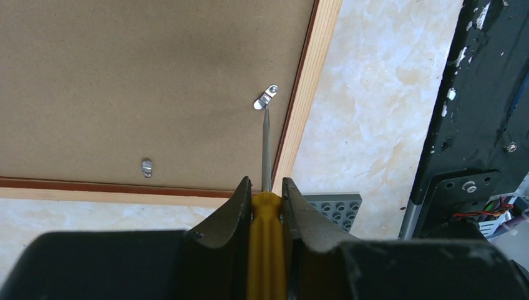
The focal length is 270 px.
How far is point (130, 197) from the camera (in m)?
0.254
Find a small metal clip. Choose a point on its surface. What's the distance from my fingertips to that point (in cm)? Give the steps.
Where the fingertips would meet: pixel (268, 185), depth ~ 14.9 cm
Small metal clip: pixel (261, 102), depth ~ 21.0 cm
Forward = object depth - fingertip depth = 21.0 - 14.9 = 6.1 cm
Right of the fingertips ~ -0.6 cm
Down from the fingertips ~ -5.6 cm
Distance = sqrt(forward**2 + right**2 + down**2) = sqrt(6.1**2 + (-0.6)**2 + (-5.6)**2) = 8.3 cm
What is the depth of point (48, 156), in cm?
22.2
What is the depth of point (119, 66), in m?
0.182
